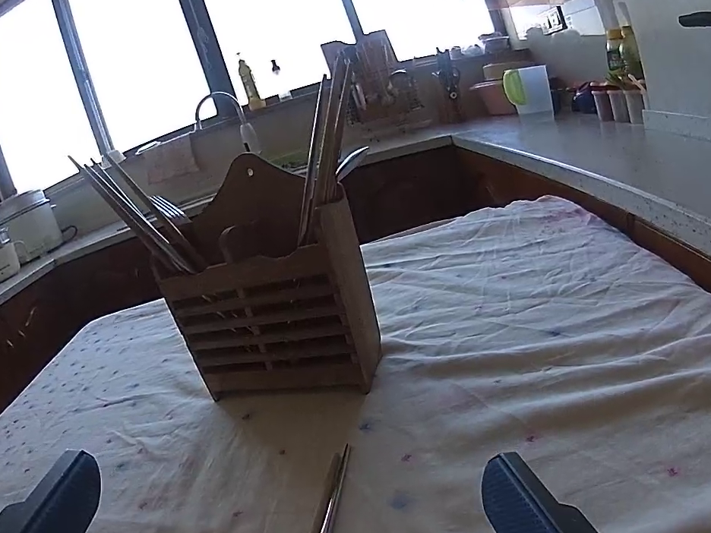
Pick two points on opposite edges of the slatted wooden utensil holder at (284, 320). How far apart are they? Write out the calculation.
Physical size ≈ 18.7 cm
Opposite edges: (233, 161), (289, 389)
Size in pixels = √((289 − 233)² + (389 − 161)²) = 235 px
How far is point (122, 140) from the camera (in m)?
2.10
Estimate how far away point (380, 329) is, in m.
0.42
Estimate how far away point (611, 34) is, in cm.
83.5
